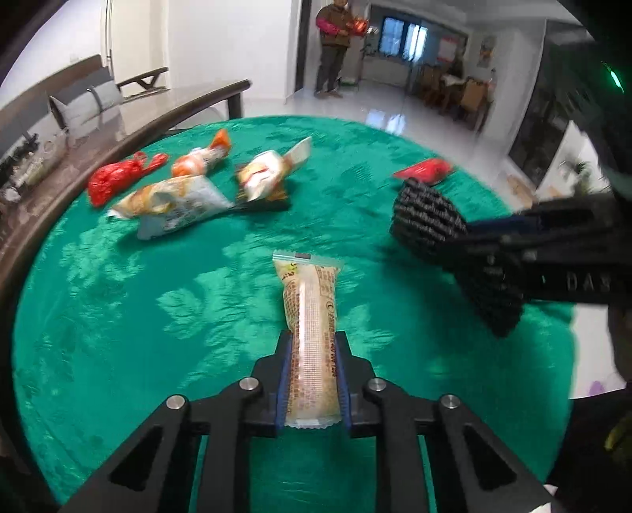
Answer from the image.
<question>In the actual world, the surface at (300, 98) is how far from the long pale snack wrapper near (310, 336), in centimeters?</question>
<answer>288.0 centimeters</answer>
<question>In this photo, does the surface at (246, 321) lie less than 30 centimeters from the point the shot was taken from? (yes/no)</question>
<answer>yes</answer>
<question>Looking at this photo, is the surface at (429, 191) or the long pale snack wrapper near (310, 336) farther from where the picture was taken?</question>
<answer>the surface at (429, 191)</answer>
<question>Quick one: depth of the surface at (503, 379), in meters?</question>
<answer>0.122 meters</answer>
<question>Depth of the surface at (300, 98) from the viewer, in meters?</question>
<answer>2.204 meters</answer>
